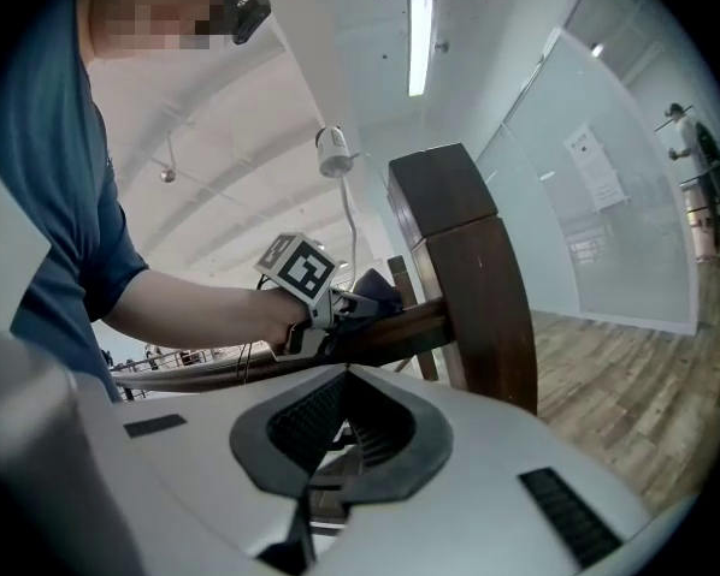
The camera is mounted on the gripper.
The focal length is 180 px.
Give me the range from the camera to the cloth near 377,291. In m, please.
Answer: 0.321 metres
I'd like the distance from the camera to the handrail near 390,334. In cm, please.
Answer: 30.1 centimetres
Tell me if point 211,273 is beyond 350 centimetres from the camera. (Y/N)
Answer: Y
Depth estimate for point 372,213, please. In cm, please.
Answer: 271.2 centimetres
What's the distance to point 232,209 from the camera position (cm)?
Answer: 334.3 centimetres
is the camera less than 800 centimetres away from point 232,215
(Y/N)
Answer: Y
